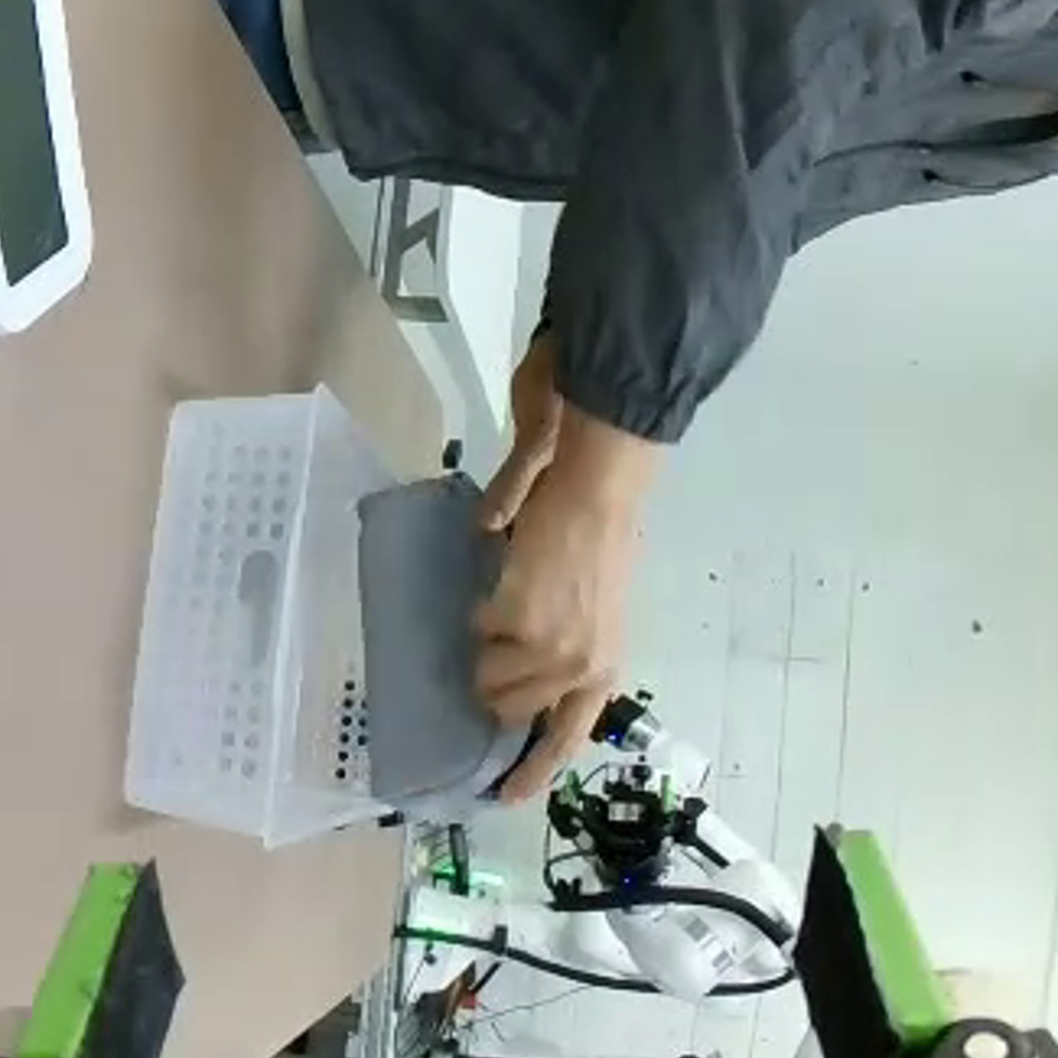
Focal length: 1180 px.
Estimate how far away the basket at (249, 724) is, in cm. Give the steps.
Physical span ≈ 19.7 cm
Opposite edges: (252, 834), (265, 398)
Span in the image = √((265 - 252)² + (834 - 398)²) = 436 px
Depth = focal length · physical span / span in the image = 1180 · 19.7 / 436 = 53.3 cm
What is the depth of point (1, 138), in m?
0.307
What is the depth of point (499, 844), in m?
3.052
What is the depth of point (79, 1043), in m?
0.101
